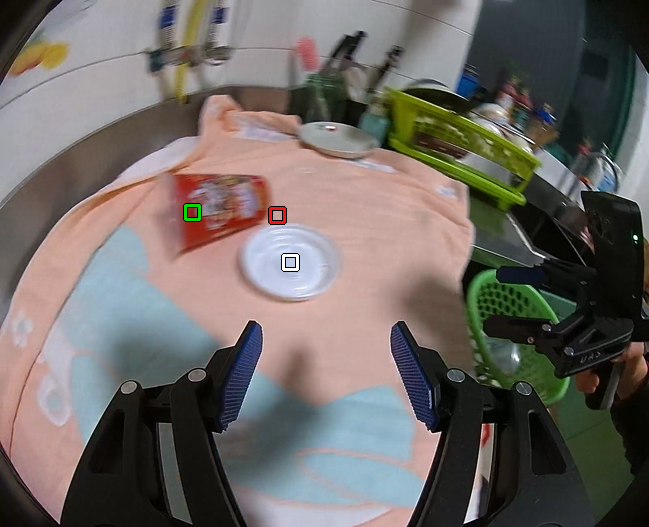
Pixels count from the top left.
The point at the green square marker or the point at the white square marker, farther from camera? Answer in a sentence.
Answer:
Of the point at the green square marker and the point at the white square marker, the camera is farther from the point at the white square marker.
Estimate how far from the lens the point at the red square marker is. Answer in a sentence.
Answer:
Along the camera's viewing axis, the point at the red square marker is 12.1in out.
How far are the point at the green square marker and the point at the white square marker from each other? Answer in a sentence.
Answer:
Going straight from the point at the green square marker to the point at the white square marker covers 4.2in.
